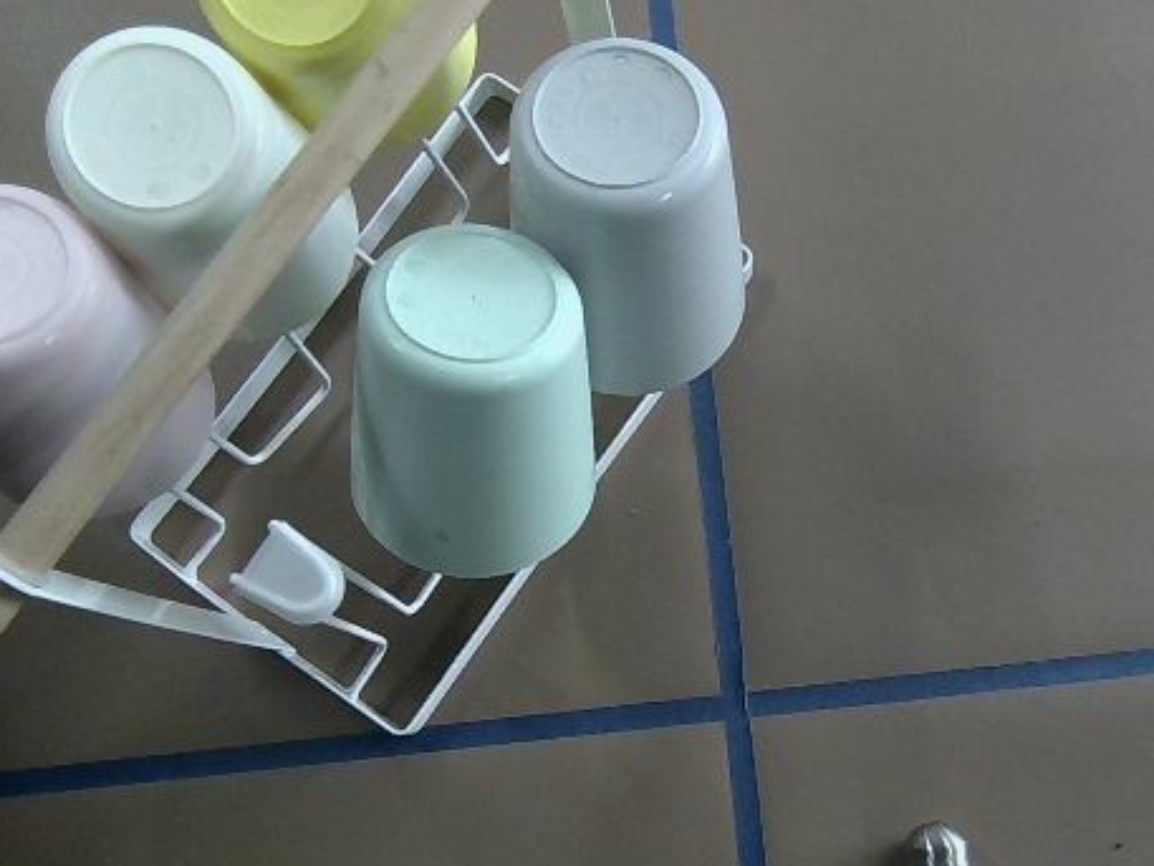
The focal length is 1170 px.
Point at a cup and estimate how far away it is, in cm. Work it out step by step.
Position in the image: (619, 132)
Opposite edges: (602, 41), (646, 390)
Size in pixels = sqrt((646 - 602)^2 + (390 - 41)^2) = 352 px
Actual size ≈ 9.8 cm
Distance = focal length * actual size / size in pixels = 1170 * 9.8 / 352 = 32.6 cm
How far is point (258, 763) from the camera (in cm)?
43.8
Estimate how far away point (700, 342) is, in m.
0.356
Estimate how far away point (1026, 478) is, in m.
0.451
